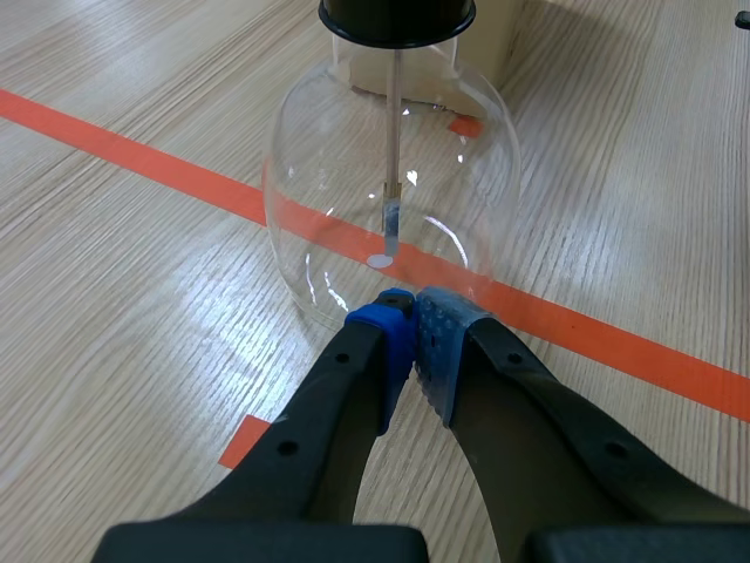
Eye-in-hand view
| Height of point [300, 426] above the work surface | 9.7 centimeters |
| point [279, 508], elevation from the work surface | 10.7 centimeters |
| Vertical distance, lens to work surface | 16.9 centimeters |
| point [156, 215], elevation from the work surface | 0.0 centimeters |
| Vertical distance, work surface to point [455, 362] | 7.3 centimeters |
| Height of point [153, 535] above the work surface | 11.8 centimeters |
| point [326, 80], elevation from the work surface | 9.9 centimeters |
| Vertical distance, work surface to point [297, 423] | 9.7 centimeters |
